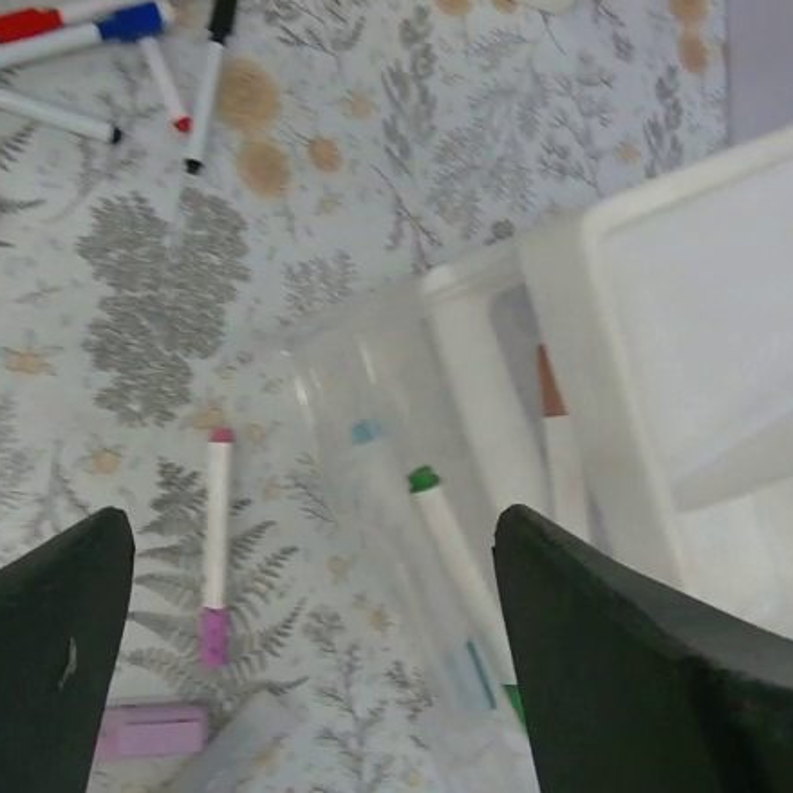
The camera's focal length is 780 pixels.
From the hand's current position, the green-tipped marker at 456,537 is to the right.
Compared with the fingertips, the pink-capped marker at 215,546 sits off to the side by 5.2 cm to the left.
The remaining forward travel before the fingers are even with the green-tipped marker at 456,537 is 7.4 cm.
